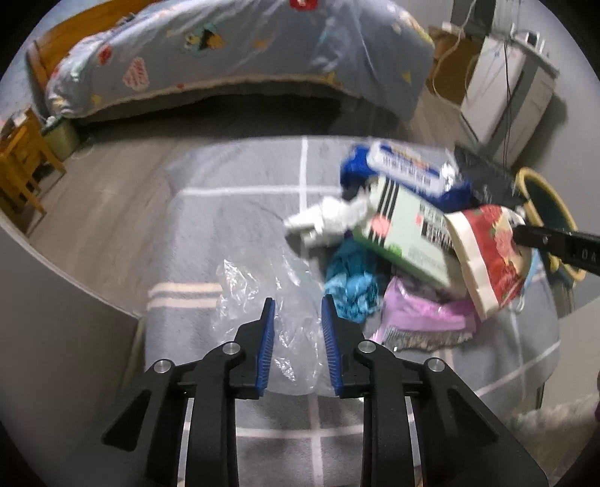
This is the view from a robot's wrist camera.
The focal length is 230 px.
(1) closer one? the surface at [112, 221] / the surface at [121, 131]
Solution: the surface at [112, 221]
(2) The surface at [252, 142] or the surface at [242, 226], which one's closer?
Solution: the surface at [242, 226]
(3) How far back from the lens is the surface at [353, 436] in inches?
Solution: approximately 5.3 inches
